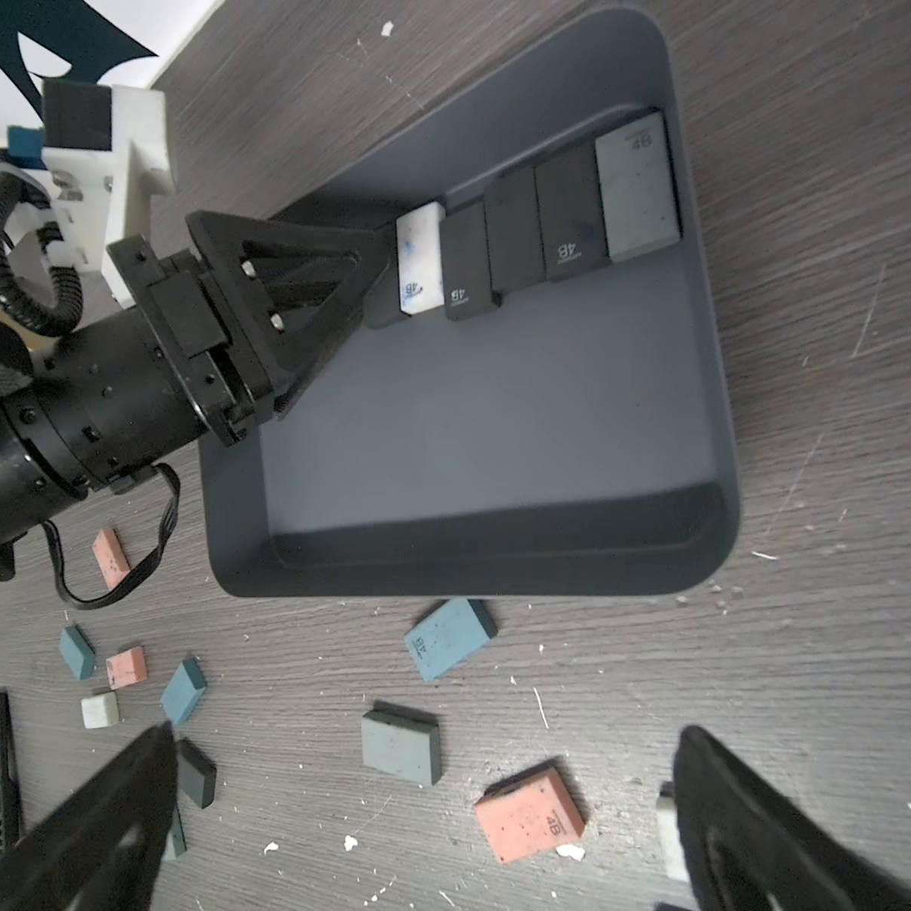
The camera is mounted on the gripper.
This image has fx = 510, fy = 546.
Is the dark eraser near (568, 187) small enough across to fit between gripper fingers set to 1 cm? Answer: nope
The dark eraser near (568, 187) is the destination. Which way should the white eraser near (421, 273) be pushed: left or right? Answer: right
